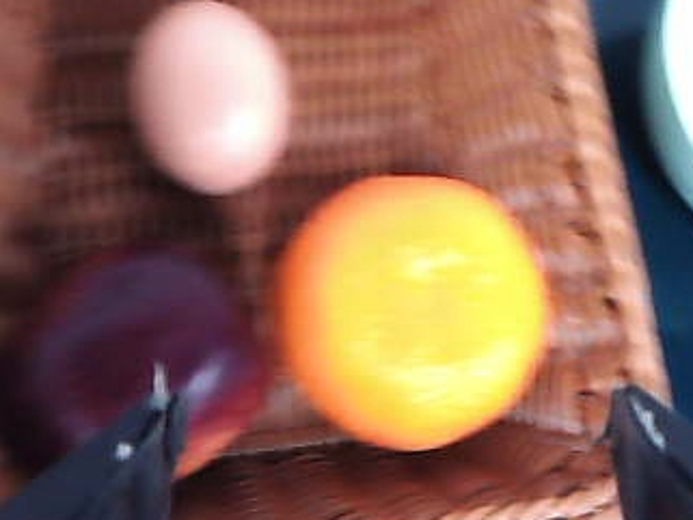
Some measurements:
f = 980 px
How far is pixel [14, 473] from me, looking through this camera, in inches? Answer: 10.2
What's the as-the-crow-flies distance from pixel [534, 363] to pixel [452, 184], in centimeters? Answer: 5.5
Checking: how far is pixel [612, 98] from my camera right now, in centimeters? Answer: 37.1
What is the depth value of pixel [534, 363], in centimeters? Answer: 27.4
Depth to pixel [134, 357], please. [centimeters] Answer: 23.9
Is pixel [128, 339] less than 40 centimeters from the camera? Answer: Yes
